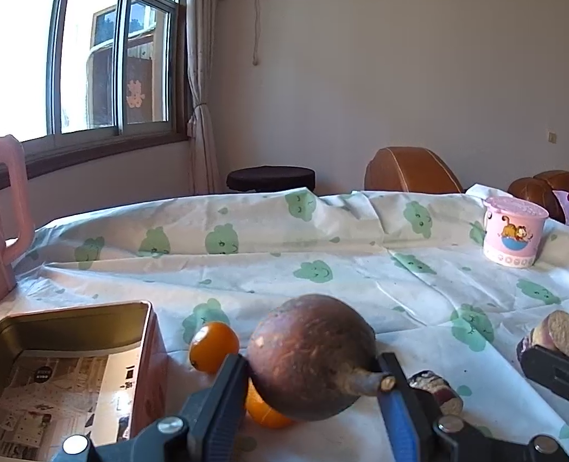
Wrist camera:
The range from the camera to the spot at (341, 152) is 2.49 metres.
The distance from the camera to the spot at (454, 367) is 0.21 metres.
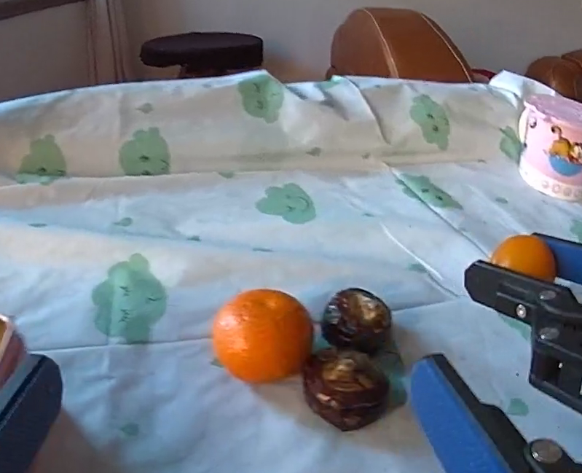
The range from the camera to the spot at (368, 350) is 0.21 metres.
The distance from the camera to the spot at (49, 450) is 0.15 metres.
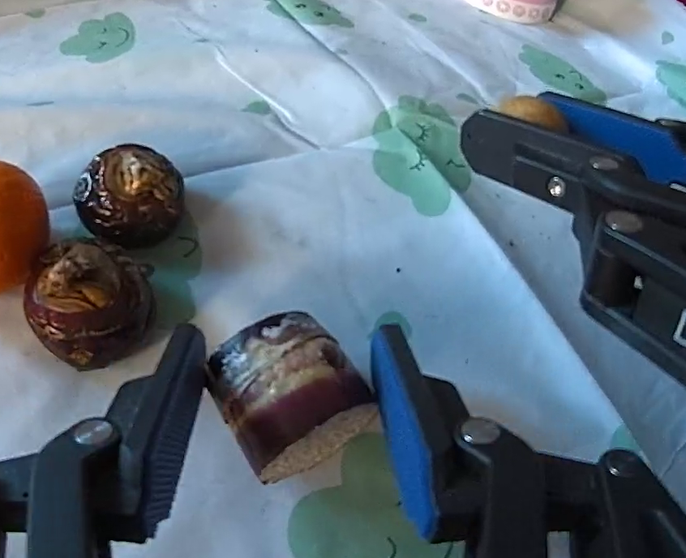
The range from the camera to the spot at (203, 292) is 0.15 metres.
The distance from the camera to the spot at (363, 296) is 0.16 metres.
